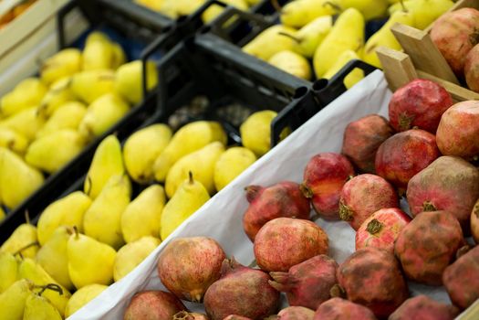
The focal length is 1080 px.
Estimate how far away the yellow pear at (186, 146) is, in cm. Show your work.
Edge pixels: (152, 169), (222, 128)
Actual size ≈ 12.5 cm
Size in the image = √((222 - 152)² + (169 - 128)²) = 81 px
Distance from the camera = focal length × actual size / size in the image = 1080 × 12.5 / 81 = 166.7 cm
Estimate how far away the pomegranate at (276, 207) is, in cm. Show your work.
Edge pixels: (244, 212), (310, 212)
Actual size ≈ 8.2 cm
Size in the image = 310 - 244 = 66 px
Distance from the camera = focal length × actual size / size in the image = 1080 × 8.2 / 66 = 134.2 cm
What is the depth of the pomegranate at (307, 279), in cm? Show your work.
Edge pixels: (269, 282), (337, 282)
Actual size ≈ 7.5 cm
Size in the image = 337 - 269 = 68 px
Distance from the camera = focal length × actual size / size in the image = 1080 × 7.5 / 68 = 119.1 cm
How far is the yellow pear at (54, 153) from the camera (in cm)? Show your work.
Edge pixels: (32, 166), (78, 131)
Actual size ≈ 9.7 cm
Size in the image = √((78 - 32)² + (166 - 131)²) = 58 px
Distance from the camera = focal length × actual size / size in the image = 1080 × 9.7 / 58 = 180.6 cm
